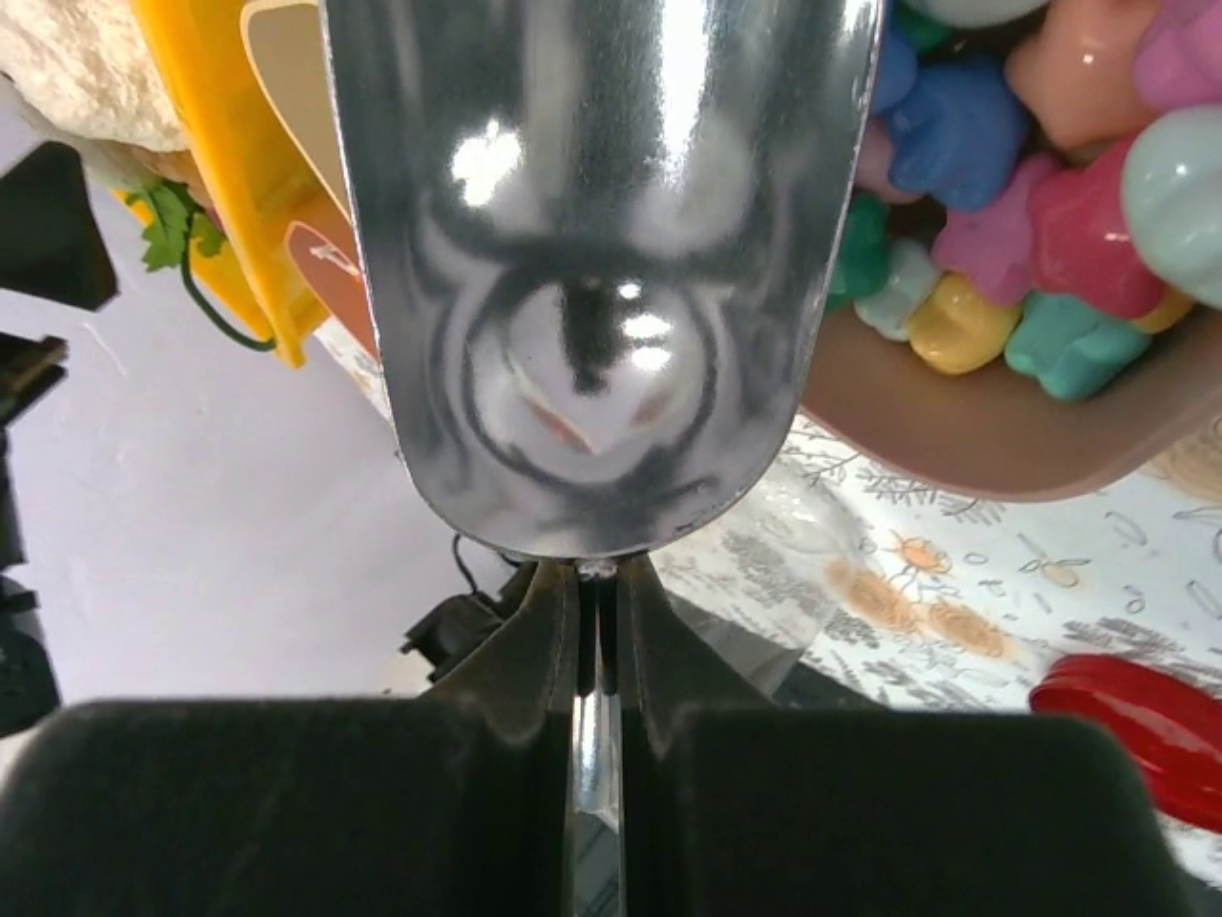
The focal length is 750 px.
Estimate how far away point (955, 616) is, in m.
0.262
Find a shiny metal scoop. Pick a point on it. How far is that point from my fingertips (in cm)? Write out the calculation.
Where the fingertips would meet: at (604, 563), depth ~ 14.9 cm
Shiny metal scoop: at (600, 186), depth ~ 8.3 cm
Forward = object depth - fingertip depth = 8.3 - 14.9 = -6.6 cm
Right of the fingertips ~ 0.0 cm
Down from the fingertips ~ -5.0 cm
Total distance = sqrt(forward**2 + right**2 + down**2) = sqrt((-6.6)**2 + 0.0**2 + (-5.0)**2) = 8.3 cm
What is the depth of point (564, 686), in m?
0.081
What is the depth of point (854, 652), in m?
0.353
